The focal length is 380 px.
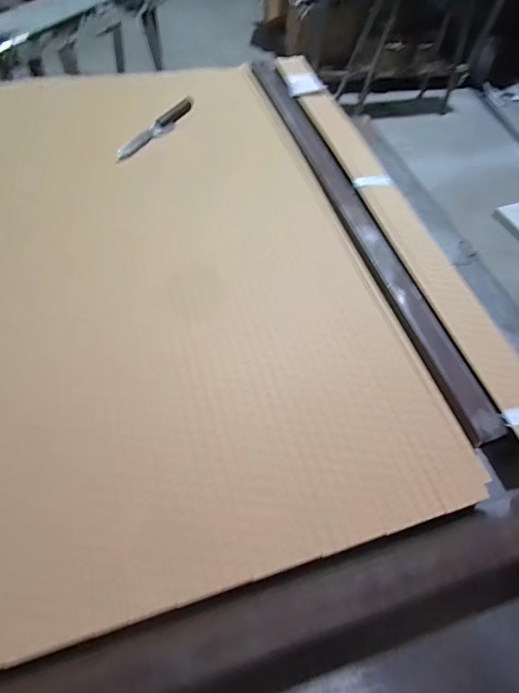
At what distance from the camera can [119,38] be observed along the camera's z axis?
1489 millimetres

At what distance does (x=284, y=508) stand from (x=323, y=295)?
300 millimetres

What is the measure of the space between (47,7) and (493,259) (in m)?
2.206

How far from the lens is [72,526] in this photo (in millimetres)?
394

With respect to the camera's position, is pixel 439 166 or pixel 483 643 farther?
pixel 439 166

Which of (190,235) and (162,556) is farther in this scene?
(190,235)

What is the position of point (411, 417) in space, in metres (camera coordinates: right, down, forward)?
(0.188, 0.087, 0.474)

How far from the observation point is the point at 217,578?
1.221ft

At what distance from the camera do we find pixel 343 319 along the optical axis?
54.4 centimetres

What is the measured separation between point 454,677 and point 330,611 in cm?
18.1

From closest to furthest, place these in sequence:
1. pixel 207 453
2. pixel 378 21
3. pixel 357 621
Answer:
pixel 357 621 < pixel 207 453 < pixel 378 21

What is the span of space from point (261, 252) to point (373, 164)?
0.324 m

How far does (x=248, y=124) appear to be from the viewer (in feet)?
2.556

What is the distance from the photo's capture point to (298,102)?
2.727 ft

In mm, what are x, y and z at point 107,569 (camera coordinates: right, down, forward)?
(-147, 214, 372)

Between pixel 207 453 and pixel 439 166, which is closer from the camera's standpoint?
pixel 207 453

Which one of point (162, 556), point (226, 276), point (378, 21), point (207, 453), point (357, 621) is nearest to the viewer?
point (357, 621)

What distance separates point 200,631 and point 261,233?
532 millimetres

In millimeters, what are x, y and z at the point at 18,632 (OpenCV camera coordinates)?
(-211, 249, 338)

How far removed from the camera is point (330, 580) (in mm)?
366

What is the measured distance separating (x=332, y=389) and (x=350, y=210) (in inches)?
13.14

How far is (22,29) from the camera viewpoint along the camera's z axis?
104.6cm

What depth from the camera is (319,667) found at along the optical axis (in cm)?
37.0
